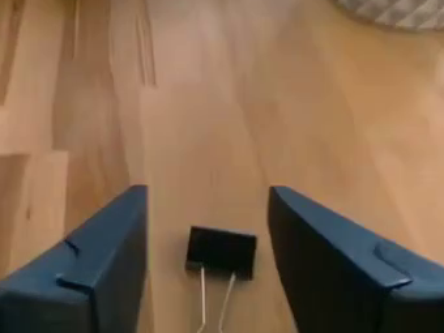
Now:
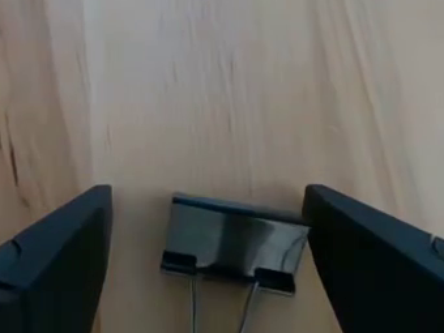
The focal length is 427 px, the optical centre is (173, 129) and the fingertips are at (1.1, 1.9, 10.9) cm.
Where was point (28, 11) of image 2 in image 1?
[115, 151]
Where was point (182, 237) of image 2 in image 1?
[198, 247]
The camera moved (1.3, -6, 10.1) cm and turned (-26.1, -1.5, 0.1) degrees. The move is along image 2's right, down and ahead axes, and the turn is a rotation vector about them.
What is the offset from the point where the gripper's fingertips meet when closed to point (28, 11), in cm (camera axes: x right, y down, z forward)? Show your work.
Match in image 1: (115, 151)
Lens distortion: small
Corrected for the turn = (115, 151) rotated by (26.1, 1.5, -0.1) degrees = (122, -53)
Shift in x = 122 - 28 = 94 px
Pixels from centre = 122 - 173 = -51 px
Depth = (focal length × move right - pixels from centre × move ahead) / shift = (427 × 1.3 - (-51) × 10.1) / 94 = (555.1 - (-515.1)) / 94 = 1070.2 / 94 = 11.4 cm
Right of the camera = (x - centre x) × depth / focal length = (28 - 173) × 11.4 / 427 = -3.9 cm
Down from the camera = (y - centre y) × depth / focal length = (11 - 129) × 11.4 / 427 = -3.2 cm
From the fingertips = (right, down, depth) - fingertips = (-3.9, -3.2, 11.4) - (1.1, 1.9, 10.9) = (-5.0, -5.1, 0.5) cm
Between the fingers? no
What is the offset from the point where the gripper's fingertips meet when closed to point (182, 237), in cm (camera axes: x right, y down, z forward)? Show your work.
Match in image 1: (198, 247)
Lens distortion: small
Corrected for the turn = (198, 247) rotated by (26.1, 1.5, -0.1) degrees = (209, 49)
Shift in y = 49 - 237 = -188 px
Pixels from centre = 49 - 129 = -80 px
Depth = (focal length × move down - pixels from centre × move ahead) / shift = (427 × (-6) - (-80) × 10.1) / (-188) = (-2562 - (-808)) / (-188) = -1754 / (-188) = 9.3 cm
Right of the camera = (x - centre x) × depth / focal length = (182 - 173) × 9.3 / 427 = 0.2 cm
Down from the camera = (y - centre y) × depth / focal length = (237 - 129) × 9.3 / 427 = 2.4 cm
From the fingertips = (right, down, depth) - fingertips = (0.2, 2.4, 9.3) - (1.1, 1.9, 10.9) = (-0.9, 0.5, -1.6) cm
Between the fingers? yes
